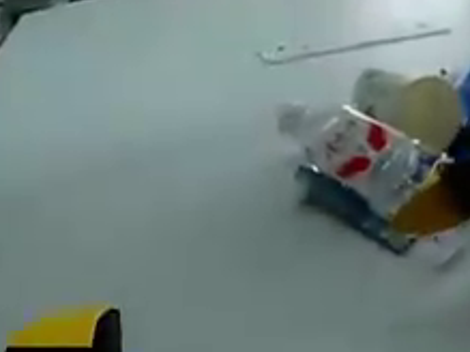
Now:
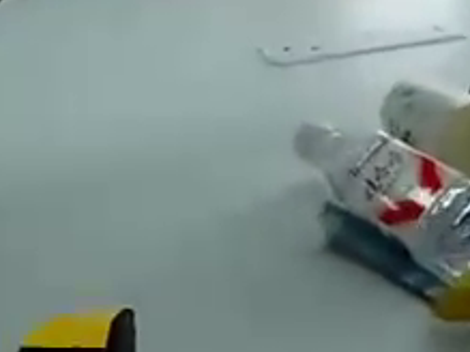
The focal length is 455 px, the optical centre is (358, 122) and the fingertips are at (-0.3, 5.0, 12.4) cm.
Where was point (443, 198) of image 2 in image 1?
[388, 153]
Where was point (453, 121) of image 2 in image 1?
[407, 94]
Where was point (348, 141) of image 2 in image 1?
[321, 117]
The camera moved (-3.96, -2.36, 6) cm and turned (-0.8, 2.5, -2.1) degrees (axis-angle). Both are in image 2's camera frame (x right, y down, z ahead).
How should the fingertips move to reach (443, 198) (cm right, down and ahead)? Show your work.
Same point in image 1: (388, 153)
Lens distortion: small
Without the rotation = (388, 153) rotated by (0.8, -2.5, 2.1) degrees = (367, 147)
Parallax in x = 367 - 443 = -76 px
Pixels from centre = 367 - 358 = 9 px
Depth = (focal length * move right - pixels from centre * move ahead) / parallax = (455 * (-3.96) - 9 * 6) / (-76) = (-1801.8 - 54) / (-76) = -1855.8 / (-76) = 24.4 cm
Right of the camera ~ 4.6 cm
Down from the camera ~ 4.2 cm
From the fingertips = (right, down, depth) - fingertips = (4.6, 4.2, 24.4) - (-0.3, 5.0, 12.4) = (4.9, -0.8, 12.0) cm
Between the fingers? no
